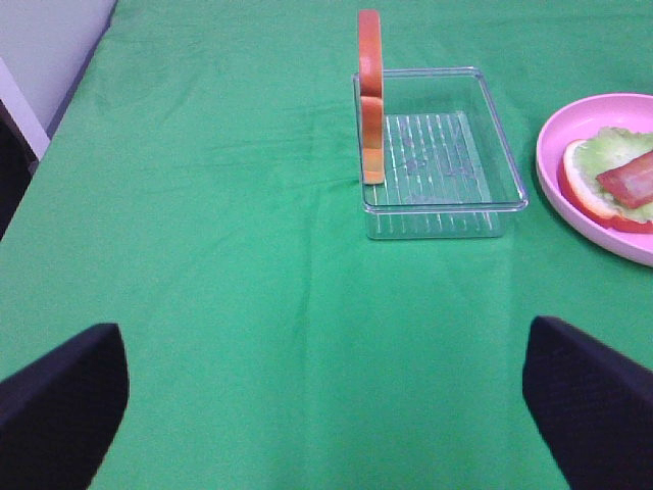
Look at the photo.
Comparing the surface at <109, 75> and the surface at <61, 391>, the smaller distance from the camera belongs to the surface at <61, 391>.
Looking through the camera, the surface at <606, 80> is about 58.6 centimetres away.
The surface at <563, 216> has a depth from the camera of 44.5 centimetres.
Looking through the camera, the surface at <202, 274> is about 43.0 centimetres away.
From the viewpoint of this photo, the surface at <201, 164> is 51.6 centimetres away.
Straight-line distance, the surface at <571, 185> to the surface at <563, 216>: 3.1 centimetres.
